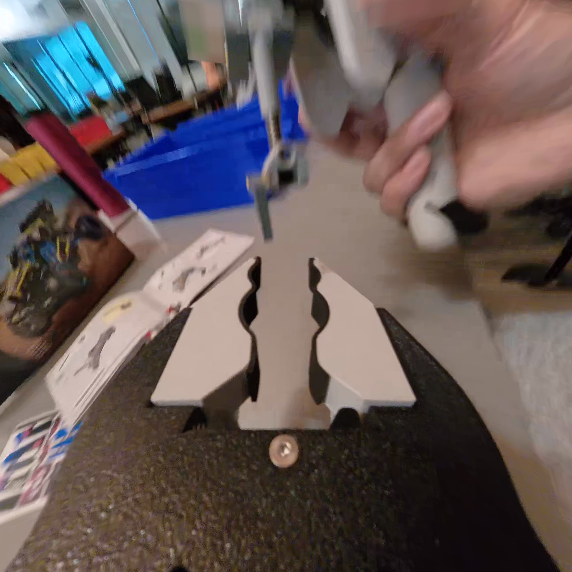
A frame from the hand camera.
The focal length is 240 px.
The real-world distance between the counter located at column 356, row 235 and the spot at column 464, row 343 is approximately 15.3cm.
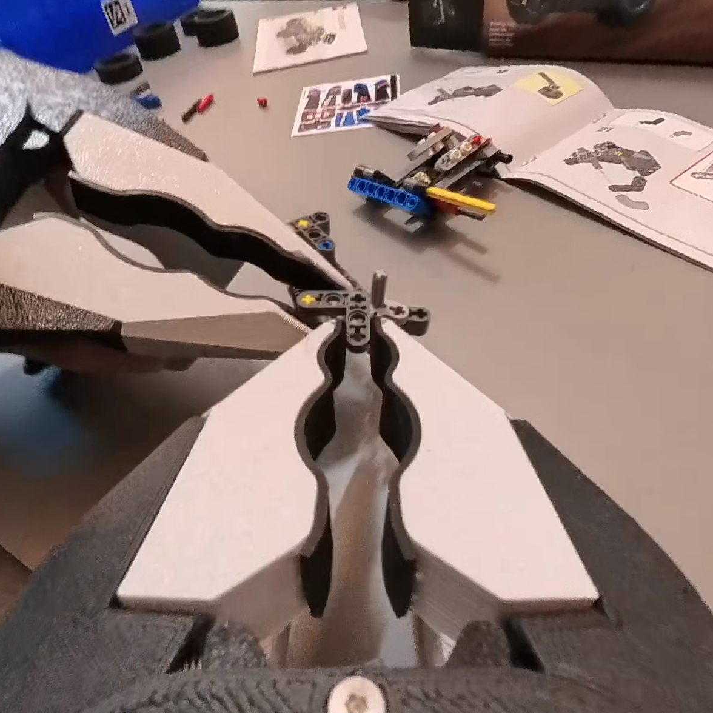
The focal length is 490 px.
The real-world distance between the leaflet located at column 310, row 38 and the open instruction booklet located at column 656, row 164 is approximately 36.0cm.
